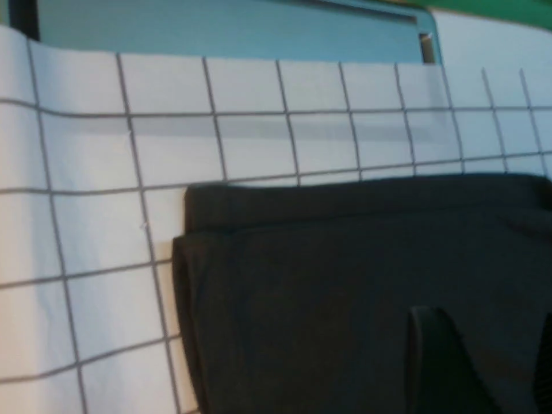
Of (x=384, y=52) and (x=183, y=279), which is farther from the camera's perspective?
(x=384, y=52)

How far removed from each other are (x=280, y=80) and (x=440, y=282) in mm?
168

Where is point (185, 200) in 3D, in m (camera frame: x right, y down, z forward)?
(-0.047, -0.003, 0.276)

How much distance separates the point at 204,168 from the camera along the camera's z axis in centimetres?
28.4

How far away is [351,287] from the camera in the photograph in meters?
0.310

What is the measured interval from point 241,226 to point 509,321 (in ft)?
0.703

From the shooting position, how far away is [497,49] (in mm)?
423

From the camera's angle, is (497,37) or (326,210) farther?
(497,37)

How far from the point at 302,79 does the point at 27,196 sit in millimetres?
173

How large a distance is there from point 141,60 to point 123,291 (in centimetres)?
12.0

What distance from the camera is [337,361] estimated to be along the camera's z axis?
297 millimetres

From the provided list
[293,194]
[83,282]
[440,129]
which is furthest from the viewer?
[440,129]

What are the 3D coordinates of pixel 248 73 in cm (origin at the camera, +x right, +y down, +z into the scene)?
(-1.6, -7.8, 30.7)

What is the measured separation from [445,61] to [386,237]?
156mm

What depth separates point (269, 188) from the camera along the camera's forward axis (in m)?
0.299

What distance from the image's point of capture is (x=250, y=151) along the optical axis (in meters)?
0.299

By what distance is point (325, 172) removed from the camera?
0.321m

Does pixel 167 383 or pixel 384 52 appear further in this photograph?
pixel 384 52

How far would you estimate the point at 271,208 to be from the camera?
296 millimetres

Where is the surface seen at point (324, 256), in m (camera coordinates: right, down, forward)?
(0.029, 0.029, 0.305)

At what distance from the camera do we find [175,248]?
0.880 ft

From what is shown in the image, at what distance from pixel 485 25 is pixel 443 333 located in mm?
391

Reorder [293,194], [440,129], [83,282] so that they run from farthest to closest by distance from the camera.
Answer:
1. [440,129]
2. [293,194]
3. [83,282]
